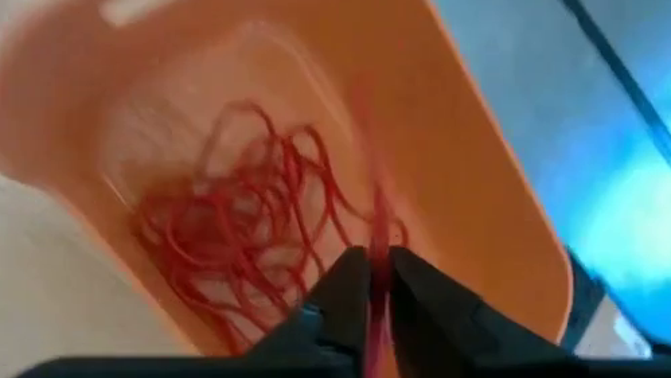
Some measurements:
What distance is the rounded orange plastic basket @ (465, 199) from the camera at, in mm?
Around 208 millimetres.
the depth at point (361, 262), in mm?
The camera is 95 millimetres from point (361, 262).
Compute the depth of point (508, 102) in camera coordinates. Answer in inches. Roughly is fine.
Looks like 13 inches.
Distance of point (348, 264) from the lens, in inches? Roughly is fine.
I'd estimate 4 inches.
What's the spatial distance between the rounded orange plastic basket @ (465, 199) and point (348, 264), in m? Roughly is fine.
About 0.13 metres apart.
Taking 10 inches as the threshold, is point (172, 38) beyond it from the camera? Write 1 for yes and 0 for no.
0
